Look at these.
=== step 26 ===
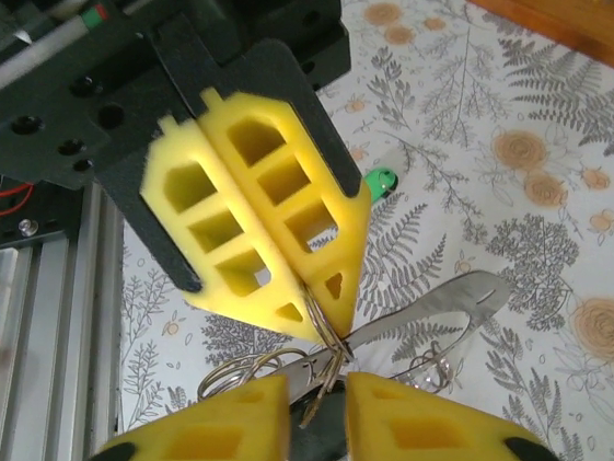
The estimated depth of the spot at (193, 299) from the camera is 10.3 centimeters.
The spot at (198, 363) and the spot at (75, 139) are 20.0 centimeters apart.
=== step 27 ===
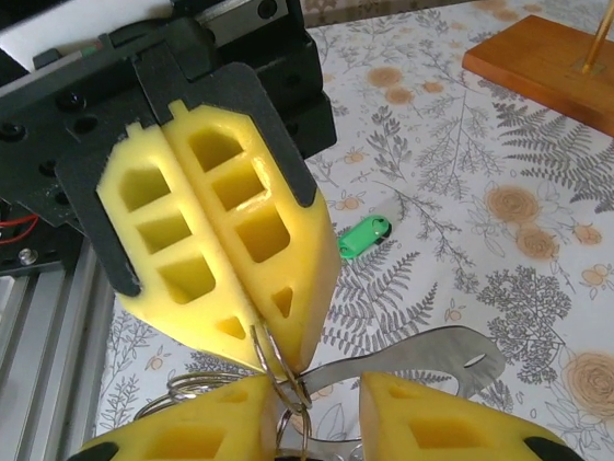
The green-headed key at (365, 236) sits 32.9 centimeters from the camera.
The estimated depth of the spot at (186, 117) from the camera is 10.2 centimeters.
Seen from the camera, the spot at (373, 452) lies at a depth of 7.7 centimeters.
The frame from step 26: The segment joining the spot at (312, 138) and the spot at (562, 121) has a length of 32.8 centimeters.
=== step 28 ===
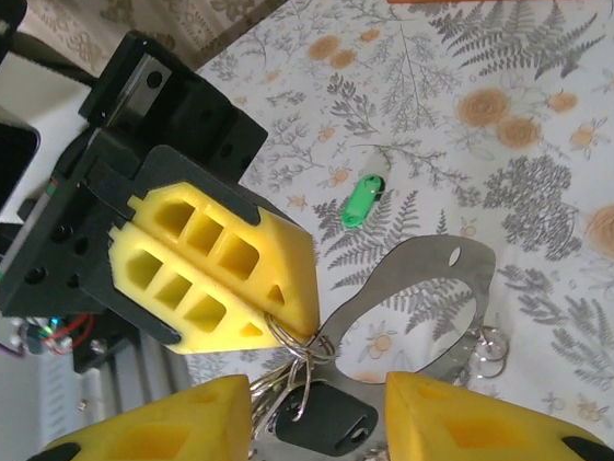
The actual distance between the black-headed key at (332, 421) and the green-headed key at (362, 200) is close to 22.1 centimeters.
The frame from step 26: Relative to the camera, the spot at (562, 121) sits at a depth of 34.4 centimeters.
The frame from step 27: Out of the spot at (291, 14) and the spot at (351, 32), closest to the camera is the spot at (291, 14).
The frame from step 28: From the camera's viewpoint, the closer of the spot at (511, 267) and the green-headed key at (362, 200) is the spot at (511, 267).
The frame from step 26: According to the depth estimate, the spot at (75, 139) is 11.1 centimeters from the camera.
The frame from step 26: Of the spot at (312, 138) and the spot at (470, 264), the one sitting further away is the spot at (470, 264).
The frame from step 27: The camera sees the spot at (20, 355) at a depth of 30.5 centimeters.
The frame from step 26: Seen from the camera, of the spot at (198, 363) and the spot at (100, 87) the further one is the spot at (198, 363).
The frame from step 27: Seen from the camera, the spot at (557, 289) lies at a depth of 29.0 centimeters.
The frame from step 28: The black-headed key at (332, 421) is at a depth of 14.8 centimeters.
